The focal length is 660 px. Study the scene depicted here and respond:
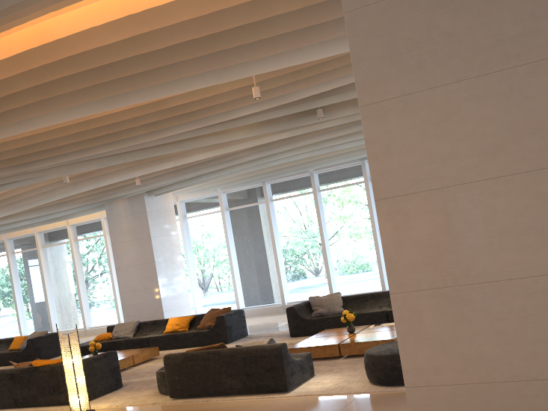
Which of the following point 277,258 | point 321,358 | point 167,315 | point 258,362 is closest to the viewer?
point 258,362

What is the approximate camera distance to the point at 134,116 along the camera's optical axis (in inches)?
356

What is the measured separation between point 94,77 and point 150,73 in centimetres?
58

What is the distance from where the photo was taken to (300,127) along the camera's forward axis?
436 inches

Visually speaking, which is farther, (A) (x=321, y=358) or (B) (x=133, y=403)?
(A) (x=321, y=358)

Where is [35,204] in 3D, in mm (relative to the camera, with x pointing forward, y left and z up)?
(14666, 5300, 23)

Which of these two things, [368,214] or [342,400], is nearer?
[342,400]

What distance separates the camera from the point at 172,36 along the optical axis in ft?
21.1

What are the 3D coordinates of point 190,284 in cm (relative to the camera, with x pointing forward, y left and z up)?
(1865, 238, -224)

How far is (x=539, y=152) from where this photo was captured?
157 inches

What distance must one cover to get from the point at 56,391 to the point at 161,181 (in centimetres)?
640

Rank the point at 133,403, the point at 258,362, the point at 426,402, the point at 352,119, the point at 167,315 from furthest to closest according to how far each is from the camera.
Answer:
1. the point at 167,315
2. the point at 352,119
3. the point at 133,403
4. the point at 258,362
5. the point at 426,402

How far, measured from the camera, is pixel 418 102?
4.28 meters

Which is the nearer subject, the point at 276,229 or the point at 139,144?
the point at 139,144

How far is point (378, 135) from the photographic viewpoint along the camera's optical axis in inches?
173

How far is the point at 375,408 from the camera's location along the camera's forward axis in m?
6.28

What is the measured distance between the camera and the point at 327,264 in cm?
1691

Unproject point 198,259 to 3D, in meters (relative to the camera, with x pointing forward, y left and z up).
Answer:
(18.78, 2.15, -1.55)

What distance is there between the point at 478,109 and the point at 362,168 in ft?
40.8

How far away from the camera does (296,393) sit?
741cm

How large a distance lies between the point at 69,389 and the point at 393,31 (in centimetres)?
619

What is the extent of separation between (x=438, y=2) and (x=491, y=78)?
0.58 meters

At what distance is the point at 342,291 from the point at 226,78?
10.7 metres
